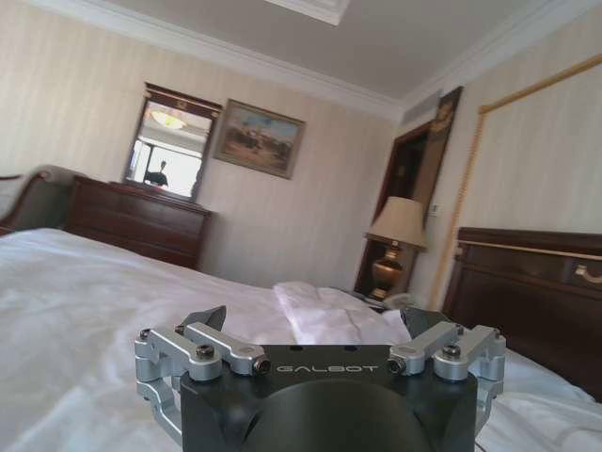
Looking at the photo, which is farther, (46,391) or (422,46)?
(422,46)

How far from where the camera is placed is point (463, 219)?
222.1 centimetres

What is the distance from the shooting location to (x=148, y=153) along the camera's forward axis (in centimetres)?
347.7

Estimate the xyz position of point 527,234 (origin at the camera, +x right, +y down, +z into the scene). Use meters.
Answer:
(1.012, 0.029, 1.595)

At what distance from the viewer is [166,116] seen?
11.420ft

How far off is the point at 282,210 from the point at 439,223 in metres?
1.67

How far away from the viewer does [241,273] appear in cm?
367.5

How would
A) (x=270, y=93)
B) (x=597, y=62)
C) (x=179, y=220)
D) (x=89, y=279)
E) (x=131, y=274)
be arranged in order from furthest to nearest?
(x=270, y=93) > (x=179, y=220) > (x=597, y=62) > (x=131, y=274) > (x=89, y=279)

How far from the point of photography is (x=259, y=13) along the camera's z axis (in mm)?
2880

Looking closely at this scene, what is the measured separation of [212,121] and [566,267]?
307.5 centimetres

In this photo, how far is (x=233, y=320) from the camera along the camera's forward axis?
105.7 centimetres

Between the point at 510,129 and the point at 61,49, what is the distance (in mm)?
3777

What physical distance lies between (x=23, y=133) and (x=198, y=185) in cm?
163.8

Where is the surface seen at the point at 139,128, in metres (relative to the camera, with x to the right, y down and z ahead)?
(-1.470, -0.940, 3.453)

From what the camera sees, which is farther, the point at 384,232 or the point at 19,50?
the point at 19,50

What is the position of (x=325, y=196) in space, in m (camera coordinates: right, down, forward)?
(0.307, -0.326, 3.767)

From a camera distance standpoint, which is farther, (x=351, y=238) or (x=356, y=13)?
(x=351, y=238)

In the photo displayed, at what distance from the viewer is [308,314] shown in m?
1.19

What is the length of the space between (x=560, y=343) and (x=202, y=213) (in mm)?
2585

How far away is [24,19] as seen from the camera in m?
3.32

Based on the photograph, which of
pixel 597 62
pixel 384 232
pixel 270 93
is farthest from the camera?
pixel 270 93

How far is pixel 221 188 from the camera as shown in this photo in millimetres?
3621

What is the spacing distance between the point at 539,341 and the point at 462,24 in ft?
6.65
